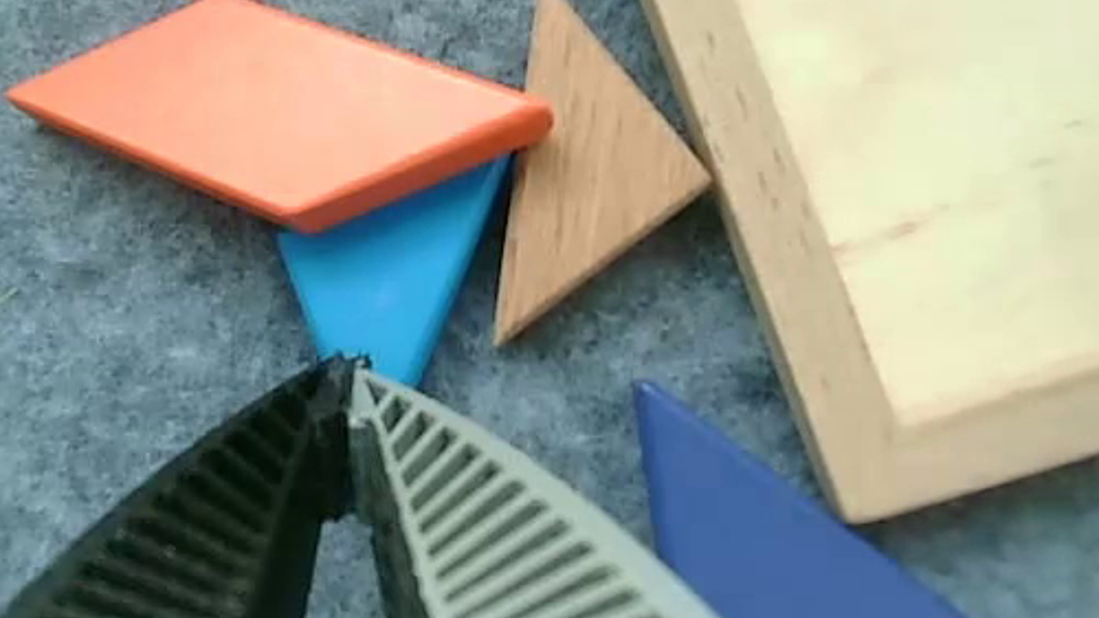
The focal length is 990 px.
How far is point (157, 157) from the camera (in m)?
0.124
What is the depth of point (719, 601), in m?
0.113
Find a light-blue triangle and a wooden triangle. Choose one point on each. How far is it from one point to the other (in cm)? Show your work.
Light-blue triangle: pixel (376, 280), depth ~ 12.3 cm
Wooden triangle: pixel (612, 170), depth ~ 12.0 cm
Offset in the image plane ~ 3.2 cm
Depth offset = 12.3 - 12.0 = 0.3 cm
Straight-line distance = sqrt(offset in the image plane**2 + depth offset**2) = sqrt(3.2**2 + 0.3**2) = 3.2 cm
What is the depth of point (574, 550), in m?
0.086
